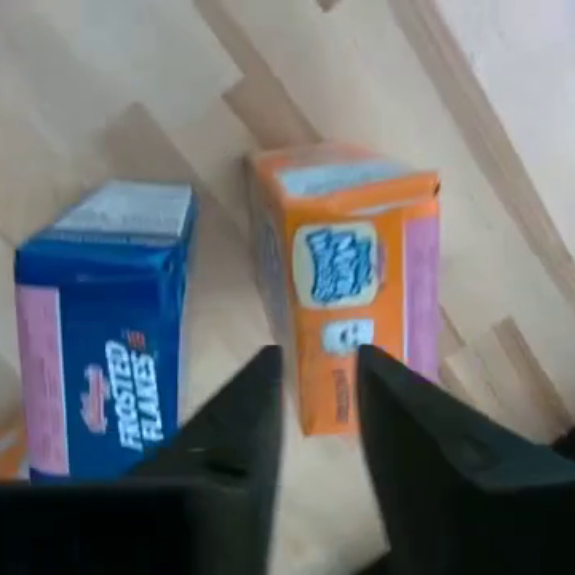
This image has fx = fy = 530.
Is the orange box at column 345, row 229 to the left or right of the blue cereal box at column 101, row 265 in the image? right
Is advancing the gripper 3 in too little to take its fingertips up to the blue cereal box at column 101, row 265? no
